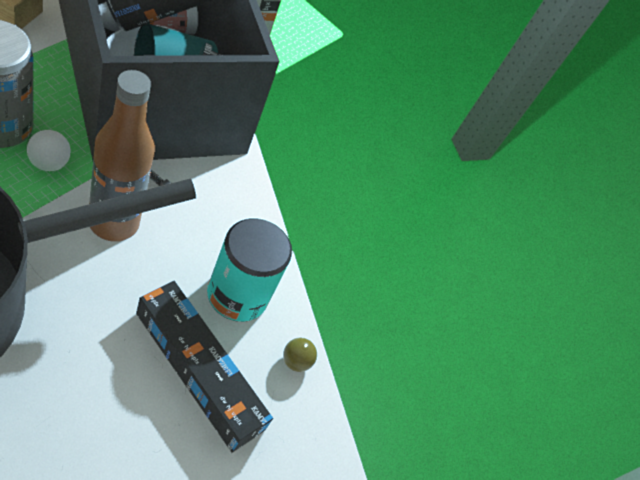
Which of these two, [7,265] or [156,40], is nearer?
[7,265]

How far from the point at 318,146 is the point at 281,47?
3.515ft

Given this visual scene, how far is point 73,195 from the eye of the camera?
898mm

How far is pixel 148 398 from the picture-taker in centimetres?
79.1

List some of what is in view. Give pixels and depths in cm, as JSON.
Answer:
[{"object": "ball", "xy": [48, 150], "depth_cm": 86.9}, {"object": "can", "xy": [248, 269], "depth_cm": 78.4}]

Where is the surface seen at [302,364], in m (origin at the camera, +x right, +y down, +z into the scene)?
(-0.019, 0.136, 0.833)

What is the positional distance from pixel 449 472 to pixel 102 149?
4.255 feet

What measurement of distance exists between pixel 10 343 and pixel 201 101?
13.48 inches

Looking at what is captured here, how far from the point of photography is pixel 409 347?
1.93 m

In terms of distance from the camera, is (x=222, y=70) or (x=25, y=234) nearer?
(x=25, y=234)

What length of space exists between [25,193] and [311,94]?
153.4 cm

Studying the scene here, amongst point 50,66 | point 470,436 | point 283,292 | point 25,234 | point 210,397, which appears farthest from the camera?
point 470,436

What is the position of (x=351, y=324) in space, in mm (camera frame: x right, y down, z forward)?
(79, 213, 1915)

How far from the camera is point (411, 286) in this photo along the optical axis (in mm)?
2038

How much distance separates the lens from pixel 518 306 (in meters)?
2.11

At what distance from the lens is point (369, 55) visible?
8.242ft

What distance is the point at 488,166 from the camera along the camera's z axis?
238.9cm

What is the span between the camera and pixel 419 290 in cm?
203.9
